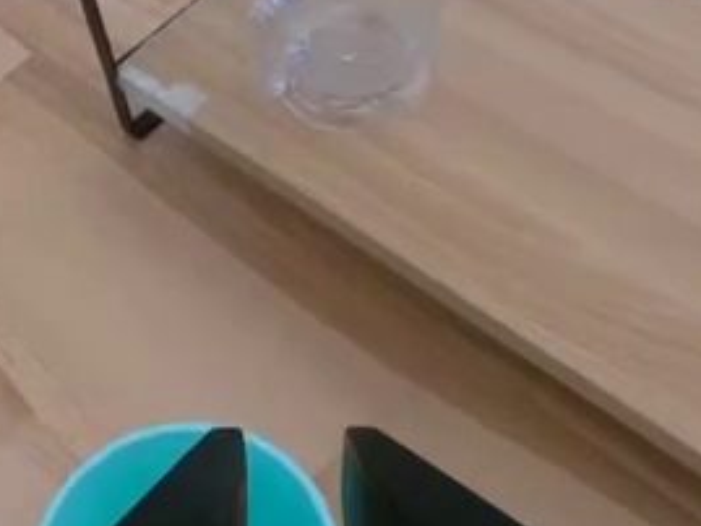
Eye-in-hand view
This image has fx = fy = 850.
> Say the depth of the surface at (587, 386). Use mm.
306 mm.
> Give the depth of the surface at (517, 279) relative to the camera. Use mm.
324 mm.
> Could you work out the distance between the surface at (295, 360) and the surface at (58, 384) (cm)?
10.2 cm.
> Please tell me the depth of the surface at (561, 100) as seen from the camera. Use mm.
371 mm.
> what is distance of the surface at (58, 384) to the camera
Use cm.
34.6 cm.
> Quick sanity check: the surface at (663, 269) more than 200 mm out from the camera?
Yep.
